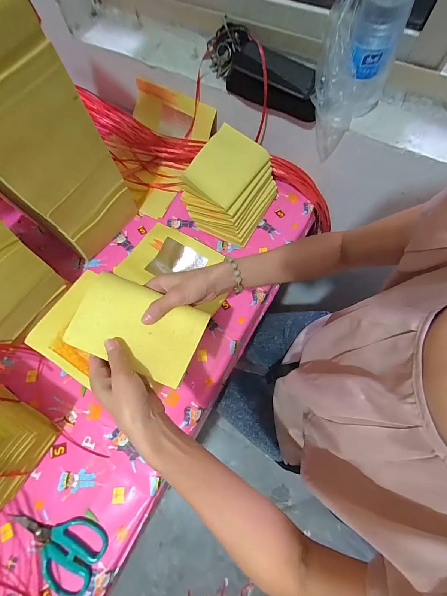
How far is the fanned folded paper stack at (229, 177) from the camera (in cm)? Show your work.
Edges: (258, 143), (201, 230)
Physical size ≈ 21.5 cm
Size in the image = sqrt((258 - 201)^2 + (230 - 143)^2) = 104 px
Focal length ≈ 260 px
Depth = focal length * physical size / size in the image = 260 * 21.5 / 104 = 53.8 cm
